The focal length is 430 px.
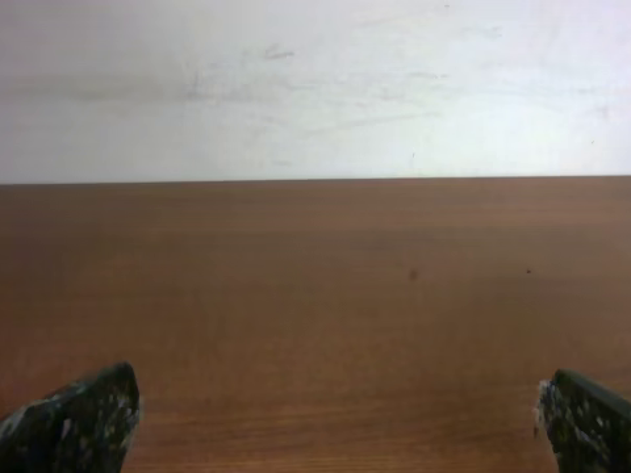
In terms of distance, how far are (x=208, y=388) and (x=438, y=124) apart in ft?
1.490

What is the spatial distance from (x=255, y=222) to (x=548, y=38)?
44.3 cm

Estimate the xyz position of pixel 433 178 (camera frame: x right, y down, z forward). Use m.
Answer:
(0.175, -0.087, 0.621)

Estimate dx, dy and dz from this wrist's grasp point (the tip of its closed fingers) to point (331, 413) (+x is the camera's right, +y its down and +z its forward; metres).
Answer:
(0.004, 0.085, 0.191)

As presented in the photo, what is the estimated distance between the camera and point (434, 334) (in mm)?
344

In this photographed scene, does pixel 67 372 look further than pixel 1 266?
No

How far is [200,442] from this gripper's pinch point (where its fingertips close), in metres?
0.217

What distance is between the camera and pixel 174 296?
402mm

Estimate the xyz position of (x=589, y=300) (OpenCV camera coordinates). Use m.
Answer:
(0.253, 0.059, 0.371)

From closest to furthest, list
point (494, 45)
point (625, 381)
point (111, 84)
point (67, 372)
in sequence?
1. point (625, 381)
2. point (67, 372)
3. point (494, 45)
4. point (111, 84)

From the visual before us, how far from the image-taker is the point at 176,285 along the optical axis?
0.416 metres

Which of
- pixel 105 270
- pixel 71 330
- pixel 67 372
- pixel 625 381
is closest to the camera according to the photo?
pixel 625 381

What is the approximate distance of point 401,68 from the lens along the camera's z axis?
551 mm

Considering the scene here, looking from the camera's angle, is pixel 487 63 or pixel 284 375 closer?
pixel 284 375

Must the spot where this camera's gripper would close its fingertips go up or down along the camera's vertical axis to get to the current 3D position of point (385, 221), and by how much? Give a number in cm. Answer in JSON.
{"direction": "up", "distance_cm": 5.2}

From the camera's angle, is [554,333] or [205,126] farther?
[205,126]

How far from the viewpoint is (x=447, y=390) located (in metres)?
0.296

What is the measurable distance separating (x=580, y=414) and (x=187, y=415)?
0.873 feet

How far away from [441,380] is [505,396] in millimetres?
45

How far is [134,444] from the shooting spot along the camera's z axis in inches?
10.79

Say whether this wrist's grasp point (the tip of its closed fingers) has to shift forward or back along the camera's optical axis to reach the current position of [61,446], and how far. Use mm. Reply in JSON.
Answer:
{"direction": "back", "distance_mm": 22}

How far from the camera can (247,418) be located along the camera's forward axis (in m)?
0.286

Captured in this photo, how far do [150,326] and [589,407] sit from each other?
35.1cm

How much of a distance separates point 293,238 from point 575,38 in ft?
1.464

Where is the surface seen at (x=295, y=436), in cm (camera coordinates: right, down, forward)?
(-1.3, 12.7, 27.2)

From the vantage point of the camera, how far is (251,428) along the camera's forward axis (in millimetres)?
279

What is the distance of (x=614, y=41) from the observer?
523 millimetres
